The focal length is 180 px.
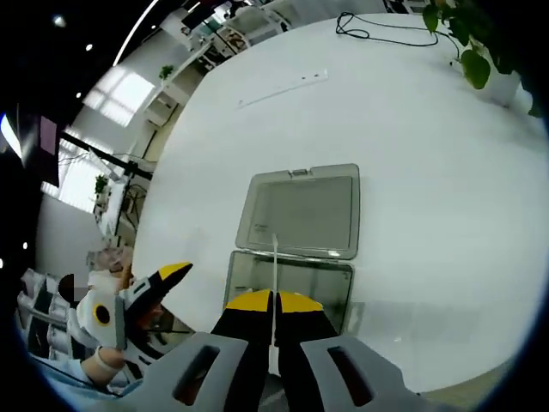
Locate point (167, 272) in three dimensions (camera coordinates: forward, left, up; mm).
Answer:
(195, 138, -85)

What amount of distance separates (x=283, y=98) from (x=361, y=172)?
10.50 inches

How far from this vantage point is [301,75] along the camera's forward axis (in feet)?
1.222

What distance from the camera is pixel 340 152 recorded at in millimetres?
256

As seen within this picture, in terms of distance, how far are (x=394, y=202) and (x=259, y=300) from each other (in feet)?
0.651

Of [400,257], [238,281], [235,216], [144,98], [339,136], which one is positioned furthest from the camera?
[144,98]

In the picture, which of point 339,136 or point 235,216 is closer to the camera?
point 339,136

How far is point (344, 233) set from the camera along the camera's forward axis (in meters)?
0.192

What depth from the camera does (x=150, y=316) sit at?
0.627 feet

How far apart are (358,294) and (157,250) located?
52.4 cm

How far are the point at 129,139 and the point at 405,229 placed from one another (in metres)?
5.099

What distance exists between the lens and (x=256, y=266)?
10.49 inches

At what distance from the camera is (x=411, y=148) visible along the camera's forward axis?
0.197m

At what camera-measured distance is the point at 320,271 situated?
0.216 meters

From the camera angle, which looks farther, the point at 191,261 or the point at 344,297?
the point at 191,261

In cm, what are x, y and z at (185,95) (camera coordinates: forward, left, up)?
(280.8, 176.7, 220.2)

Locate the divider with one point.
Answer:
(275, 262)

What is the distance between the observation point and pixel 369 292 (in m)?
0.177

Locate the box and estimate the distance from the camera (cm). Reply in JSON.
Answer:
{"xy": [295, 280], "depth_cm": 22.8}
